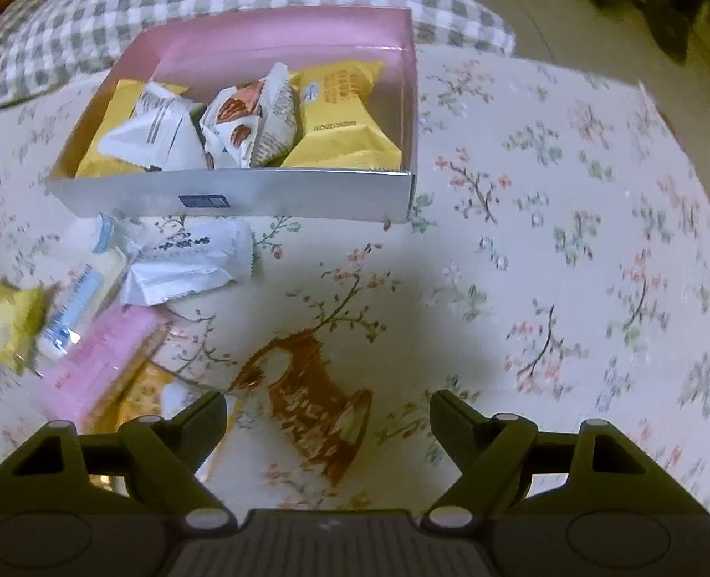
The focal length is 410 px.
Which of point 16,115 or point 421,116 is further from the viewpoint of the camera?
point 16,115

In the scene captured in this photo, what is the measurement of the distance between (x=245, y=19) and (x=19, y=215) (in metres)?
0.266

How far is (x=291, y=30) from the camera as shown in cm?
31.5

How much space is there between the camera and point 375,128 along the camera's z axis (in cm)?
22.2

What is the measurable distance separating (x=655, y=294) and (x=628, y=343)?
50 mm

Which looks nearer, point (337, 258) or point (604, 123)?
point (337, 258)

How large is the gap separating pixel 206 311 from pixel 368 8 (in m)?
0.278

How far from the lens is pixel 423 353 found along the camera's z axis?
0.216m

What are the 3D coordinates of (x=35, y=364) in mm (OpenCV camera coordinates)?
(-211, 49, 209)

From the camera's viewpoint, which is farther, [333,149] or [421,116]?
[421,116]

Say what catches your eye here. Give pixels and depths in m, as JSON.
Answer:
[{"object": "brown packet", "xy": [310, 413], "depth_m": 0.203}]

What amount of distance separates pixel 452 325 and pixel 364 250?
67 mm

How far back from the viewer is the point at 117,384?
0.626ft

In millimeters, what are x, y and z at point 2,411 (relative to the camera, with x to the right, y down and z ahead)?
(-246, 85, 200)

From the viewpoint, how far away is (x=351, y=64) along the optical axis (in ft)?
0.833

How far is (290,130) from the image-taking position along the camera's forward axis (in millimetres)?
246

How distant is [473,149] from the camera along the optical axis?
0.276m

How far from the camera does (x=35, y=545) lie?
37 mm
